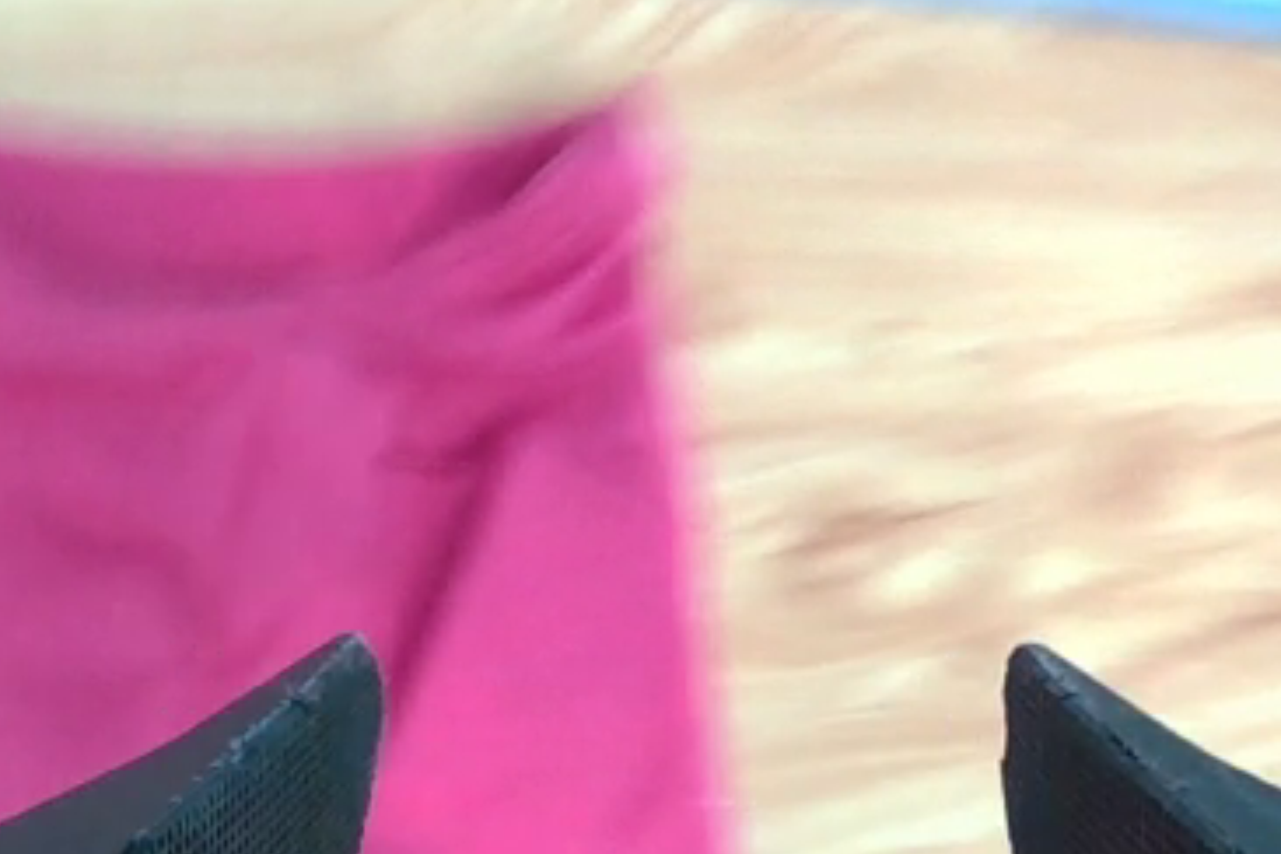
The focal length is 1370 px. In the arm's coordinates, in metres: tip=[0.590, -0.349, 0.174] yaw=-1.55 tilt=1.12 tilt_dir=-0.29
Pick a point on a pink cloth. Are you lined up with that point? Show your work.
Pink cloth: pixel (106, 435)
Spot straight below the gripper: (290, 704)
Gap right in the image ≈ -0.040 m
Gap up in the image ≈ 0.047 m
Image right, in the arm's axes = (cos(yaw), sin(yaw)) = (cos(-1.55), sin(-1.55)) = (0.021, -1.000)
Image up, in the arm's axes = (-sin(yaw), cos(yaw)) = (1.000, 0.021)
Move = gap right * image right + gap up * image up = -0.040 * (0.021, -1.000) + 0.047 * (1.000, 0.021) = (0.046, 0.041) m
New position = tip + move = (0.590, -0.349) + (0.046, 0.041) = (0.636, -0.308) m
Distance to move = sqrt(0.046^2 + 0.041^2) = 0.062 m
Lined up (within 0.02 m)? 0.062 >= 0.02, so no
